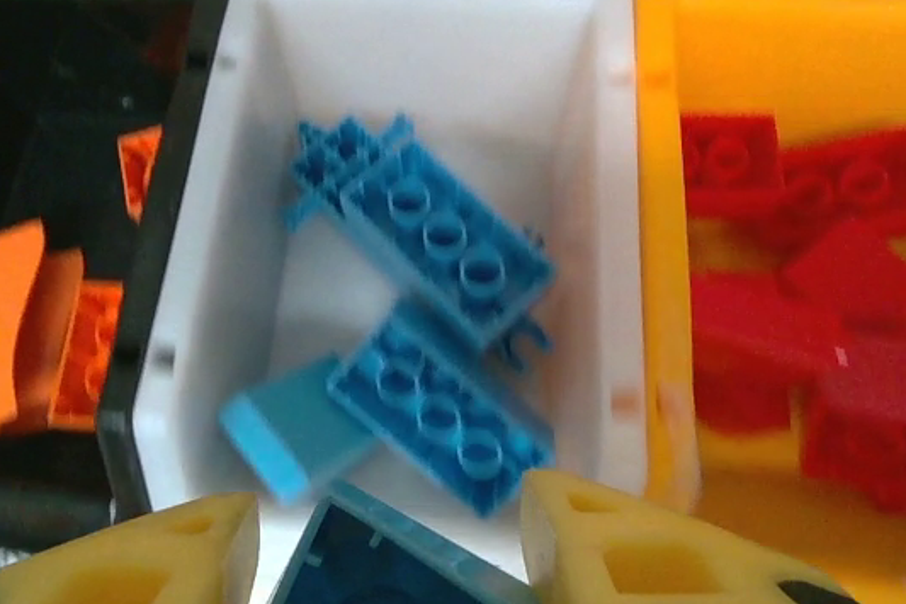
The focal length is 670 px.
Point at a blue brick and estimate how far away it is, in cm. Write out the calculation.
Location: (300, 439)
Edges: (245, 457), (342, 412)
Size in the image = sqrt((342 - 245)**2 + (457 - 412)**2) = 107 px
Real size ~ 3.2 cm
Distance from the camera = focal length * real size / size in the image = 670 * 3.2 / 107 = 20.0 cm
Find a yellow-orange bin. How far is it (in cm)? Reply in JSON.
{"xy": [816, 56], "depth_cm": 19.6}
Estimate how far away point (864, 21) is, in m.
0.183
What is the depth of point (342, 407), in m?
0.201
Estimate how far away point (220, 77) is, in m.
0.193
